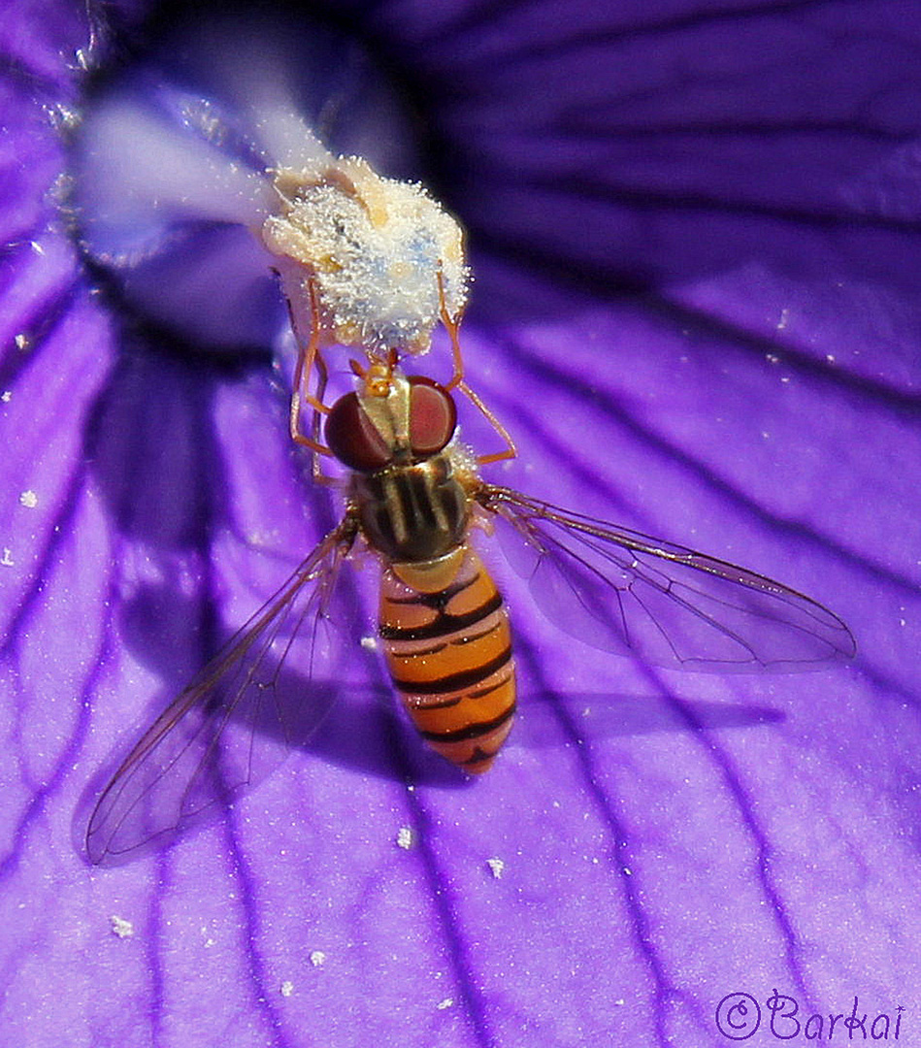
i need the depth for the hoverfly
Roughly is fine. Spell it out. six centimetres
